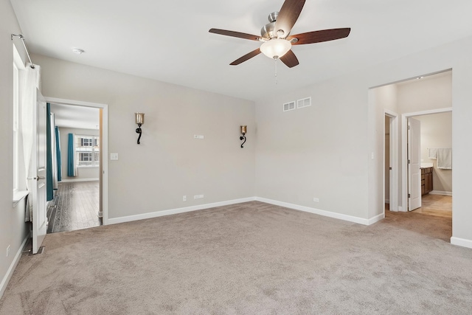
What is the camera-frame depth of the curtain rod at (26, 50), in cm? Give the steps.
Edges: (11, 34), (34, 68)
Physical size across the line of sight ~ 43.3 cm
Apparent size = sqrt((34 - 11)**2 + (68 - 34)**2) = 41 px
Focal length ~ 230 px
Distance from the camera = focal length * physical size / apparent size = 230 * 43.3 / 41 = 242.9 cm
